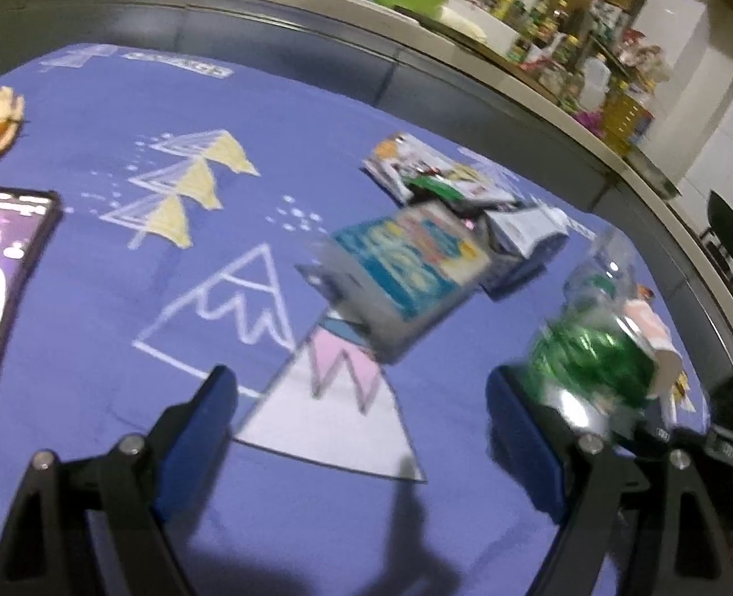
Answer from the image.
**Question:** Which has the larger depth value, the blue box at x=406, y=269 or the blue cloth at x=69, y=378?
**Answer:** the blue box

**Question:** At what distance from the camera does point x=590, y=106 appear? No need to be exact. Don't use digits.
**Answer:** nine hundred six millimetres

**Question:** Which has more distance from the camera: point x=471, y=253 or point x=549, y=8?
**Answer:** point x=549, y=8

